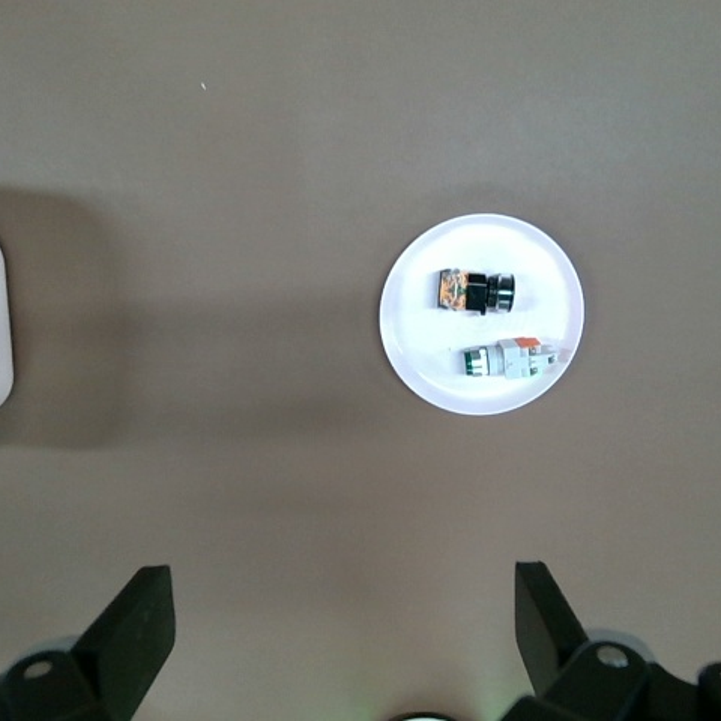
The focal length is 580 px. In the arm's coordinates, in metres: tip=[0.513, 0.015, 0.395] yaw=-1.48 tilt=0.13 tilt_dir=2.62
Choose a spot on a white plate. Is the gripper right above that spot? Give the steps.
White plate: at (427, 337)
Where the gripper would land: (398, 332)
Gap right in the picture ≈ 0.028 m
Gap up in the picture ≈ -0.006 m
Picture right, in the arm's axes = (cos(yaw), sin(yaw)) = (cos(-1.48), sin(-1.48)) = (0.091, -0.996)
Picture up, in the arm's axes = (-sin(yaw), cos(yaw)) = (0.996, 0.091)
Move = gap right * picture right + gap up * picture up = 0.028 * (0.091, -0.996) + (-0.006) * (0.996, 0.091) = (-0.003, -0.028) m
New position = tip + move = (0.513, 0.015) + (-0.003, -0.028) = (0.510, -0.013) m
Distance to move = sqrt((-0.003)^2 + (-0.028)^2) = 0.028 m
Lined up (within 0.02 m)? 0.028 >= 0.02, so no
